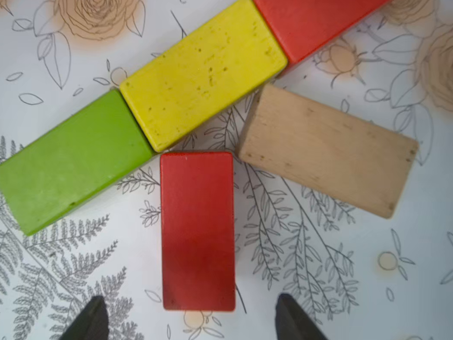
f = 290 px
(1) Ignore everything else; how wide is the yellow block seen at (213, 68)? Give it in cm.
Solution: 3.0 cm.
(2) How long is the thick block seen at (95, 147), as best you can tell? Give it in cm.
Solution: 6.1 cm.
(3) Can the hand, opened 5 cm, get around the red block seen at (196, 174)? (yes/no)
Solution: Yes.
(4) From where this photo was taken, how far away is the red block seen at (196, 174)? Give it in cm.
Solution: 11.4 cm.
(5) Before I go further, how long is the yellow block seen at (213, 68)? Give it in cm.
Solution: 6.0 cm.
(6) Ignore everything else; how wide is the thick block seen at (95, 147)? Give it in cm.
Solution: 3.0 cm.
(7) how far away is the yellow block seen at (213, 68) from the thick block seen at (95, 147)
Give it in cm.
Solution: 5.5 cm.
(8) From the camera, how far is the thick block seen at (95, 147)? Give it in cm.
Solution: 11.5 cm.
